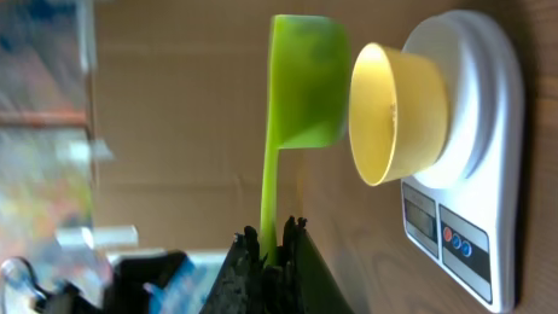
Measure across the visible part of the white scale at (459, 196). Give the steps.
Actual span ~ 21.7 cm
Edge pixels: (461, 285), (464, 11)
Span in pixels = sqrt((464 - 461)**2 + (285 - 11)**2) = 274 px
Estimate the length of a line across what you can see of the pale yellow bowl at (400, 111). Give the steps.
Actual span ~ 9.7 cm
Edge pixels: (399, 51), (399, 178)
Span in pixels = 178 - 51 = 127 px
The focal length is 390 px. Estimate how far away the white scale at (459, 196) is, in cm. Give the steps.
Depth = focal length * actual span / span in pixels = 390 * 21.7 / 274 = 30.9 cm
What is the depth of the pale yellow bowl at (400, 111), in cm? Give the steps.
Depth = focal length * actual span / span in pixels = 390 * 9.7 / 127 = 29.8 cm
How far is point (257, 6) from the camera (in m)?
1.072
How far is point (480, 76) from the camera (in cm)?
26.0
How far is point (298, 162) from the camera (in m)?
1.130
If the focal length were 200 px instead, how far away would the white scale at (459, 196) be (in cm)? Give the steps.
Depth = focal length * actual span / span in pixels = 200 * 21.7 / 274 = 15.8 cm
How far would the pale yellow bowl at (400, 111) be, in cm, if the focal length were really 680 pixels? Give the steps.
Depth = focal length * actual span / span in pixels = 680 * 9.7 / 127 = 51.9 cm
